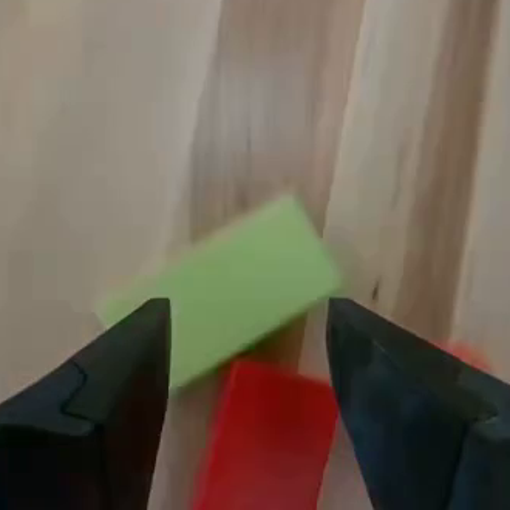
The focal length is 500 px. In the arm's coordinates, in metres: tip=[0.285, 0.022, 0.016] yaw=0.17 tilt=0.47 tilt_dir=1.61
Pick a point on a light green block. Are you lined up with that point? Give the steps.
Light green block: at (221, 294)
Where the gripper would land: (243, 319)
Offset right in the image ~ -0.006 m
Offset up in the image ~ 0.006 m
Image right, in the arm's axes = (cos(yaw), sin(yaw)) = (cos(0.17), sin(0.17)) = (0.986, 0.169)
Image up, in the arm's axes = (-sin(yaw), cos(yaw)) = (-0.169, 0.986)
Move = offset right * image right + offset up * image up = -0.006 * (0.986, 0.169) + 0.006 * (-0.169, 0.986) = (-0.007, 0.005) m
New position = tip + move = (0.285, 0.022) + (-0.007, 0.005) = (0.278, 0.027) m
Length of the move = sqrt((-0.007)**2 + 0.005**2) = 0.009 m
Lined up (within 0.02 m)? 0.009 < 0.02, so yes
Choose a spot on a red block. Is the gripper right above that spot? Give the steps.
Red block: at (275, 418)
Where the gripper would land: (243, 319)
Offset right in the image ~ 0.008 m
Offset up in the image ~ -0.025 m
Image right, in the arm's axes = (cos(yaw), sin(yaw)) = (cos(0.17), sin(0.17)) = (0.986, 0.169)
Image up, in the arm's axes = (-sin(yaw), cos(yaw)) = (-0.169, 0.986)
Move = offset right * image right + offset up * image up = 0.008 * (0.986, 0.169) + (-0.025) * (-0.169, 0.986) = (0.012, -0.023) m
New position = tip + move = (0.285, 0.022) + (0.012, -0.023) = (0.297, -0.001) m
Length of the move = sqrt(0.012**2 + (-0.023)**2) = 0.026 m
Lined up (within 0.02 m)? 0.026 >= 0.02, so no
